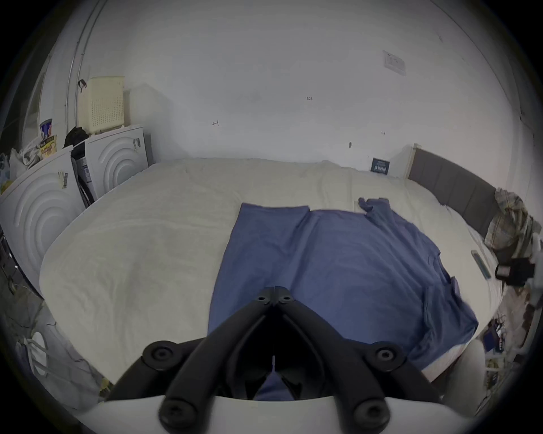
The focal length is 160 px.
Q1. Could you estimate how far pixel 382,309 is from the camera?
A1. It's 22.1 cm away.

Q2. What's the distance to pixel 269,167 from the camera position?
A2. 86.1 cm or so.

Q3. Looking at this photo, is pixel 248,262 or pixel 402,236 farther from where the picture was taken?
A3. My answer is pixel 402,236.

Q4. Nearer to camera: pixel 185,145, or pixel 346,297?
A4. Pixel 346,297.

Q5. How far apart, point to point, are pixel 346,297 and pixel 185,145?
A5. I get 135.9 cm.

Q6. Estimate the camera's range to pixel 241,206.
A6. Roughly 46.9 cm from the viewpoint.

